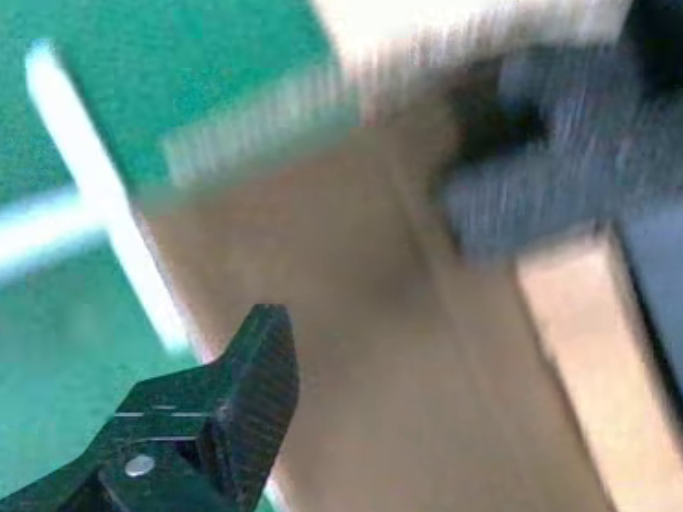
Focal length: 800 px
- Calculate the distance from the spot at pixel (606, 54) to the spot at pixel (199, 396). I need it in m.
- My estimate is 0.197 metres.
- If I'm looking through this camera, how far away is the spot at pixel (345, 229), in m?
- Maybe 0.276 metres.
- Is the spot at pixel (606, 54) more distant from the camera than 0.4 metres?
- No
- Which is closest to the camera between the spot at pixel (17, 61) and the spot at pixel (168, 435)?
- The spot at pixel (168, 435), I think.
